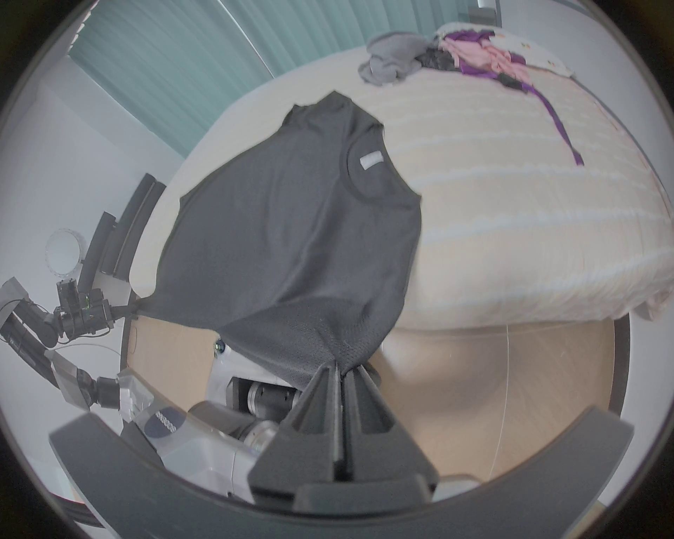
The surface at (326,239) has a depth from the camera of 0.206 m.
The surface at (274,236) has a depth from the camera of 0.246 m.
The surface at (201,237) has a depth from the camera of 0.320 m.
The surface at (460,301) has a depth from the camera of 0.165 m.
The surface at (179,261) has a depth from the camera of 0.329 m.
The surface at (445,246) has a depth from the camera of 0.167 m.
